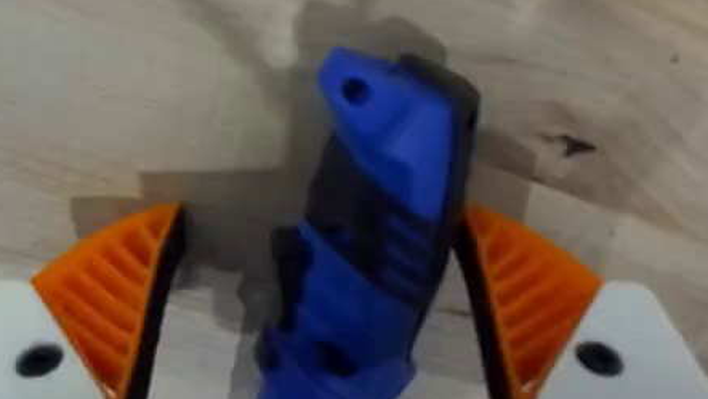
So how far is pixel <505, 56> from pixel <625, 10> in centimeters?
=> The 3D distance between pixel <505, 56> and pixel <625, 10> comes to 3.1 centimeters.
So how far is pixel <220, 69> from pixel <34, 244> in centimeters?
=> The 3D distance between pixel <220, 69> and pixel <34, 244> comes to 8.1 centimeters.
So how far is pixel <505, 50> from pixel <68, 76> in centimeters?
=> The 3D distance between pixel <505, 50> and pixel <68, 76> comes to 11.5 centimeters.
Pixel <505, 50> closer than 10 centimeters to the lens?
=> Nope
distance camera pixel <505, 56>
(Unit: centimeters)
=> Measured from the camera, pixel <505, 56> is 16.0 centimeters away.
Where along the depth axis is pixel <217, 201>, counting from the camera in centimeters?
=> In this image, the depth of pixel <217, 201> is roughly 17.1 centimeters.
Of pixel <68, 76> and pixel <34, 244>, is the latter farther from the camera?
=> Yep
